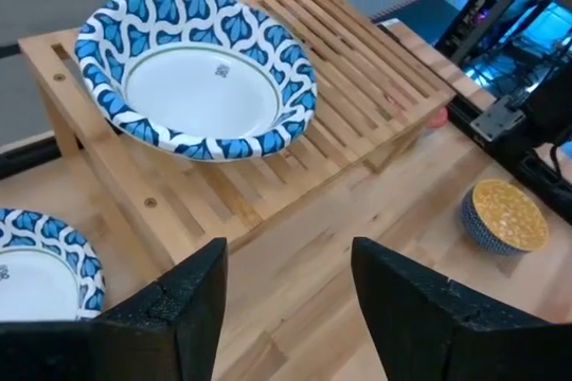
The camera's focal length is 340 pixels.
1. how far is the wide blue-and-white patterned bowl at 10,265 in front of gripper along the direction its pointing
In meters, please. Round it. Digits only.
0.20
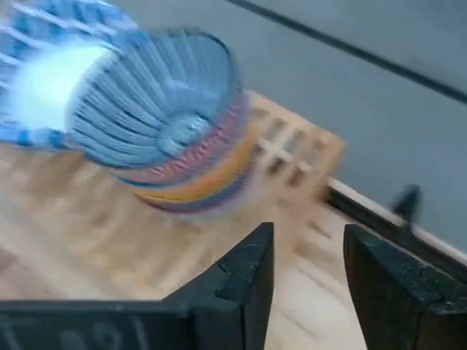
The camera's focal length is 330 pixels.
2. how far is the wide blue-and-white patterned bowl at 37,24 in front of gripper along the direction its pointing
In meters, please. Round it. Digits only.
0.30
